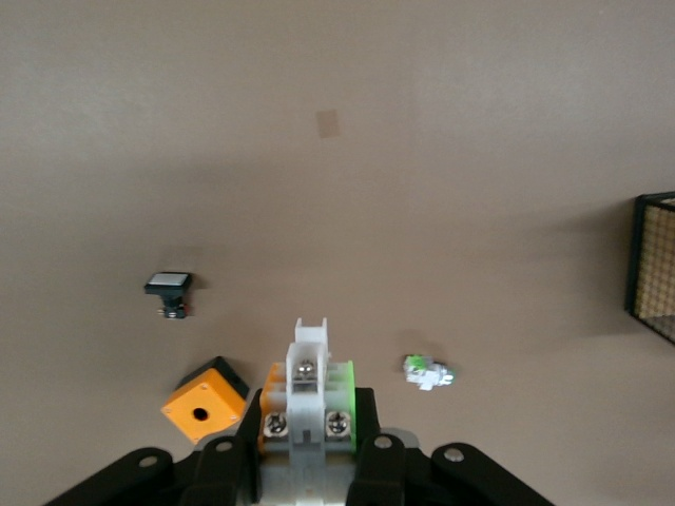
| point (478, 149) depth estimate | 0.47 m |
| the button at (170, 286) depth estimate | 0.50 m |
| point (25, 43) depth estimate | 0.44 m |
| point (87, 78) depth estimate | 0.46 m |
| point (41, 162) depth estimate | 0.49 m |
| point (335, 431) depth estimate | 0.13 m |
